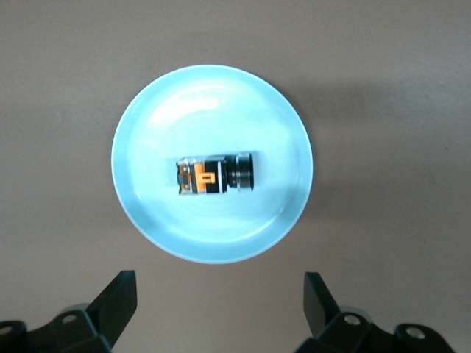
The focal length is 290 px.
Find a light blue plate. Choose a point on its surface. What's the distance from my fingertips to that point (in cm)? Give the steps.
Where the fingertips would meet: pixel (219, 287), depth ≈ 16.4 cm
Light blue plate: pixel (202, 109), depth ≈ 26.2 cm
Forward = object depth − fingertip depth = 26.2 − 16.4 = 9.8 cm
Right of the fingertips ≈ -2.3 cm
Down from the fingertips ≈ -12.6 cm
Straight-line distance = √(forward² + right² + down²) = √(9.8² + (-2.3)² + (-12.6)²) = 16.1 cm
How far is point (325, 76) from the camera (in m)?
0.252
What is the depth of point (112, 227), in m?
0.301
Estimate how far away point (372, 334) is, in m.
0.100
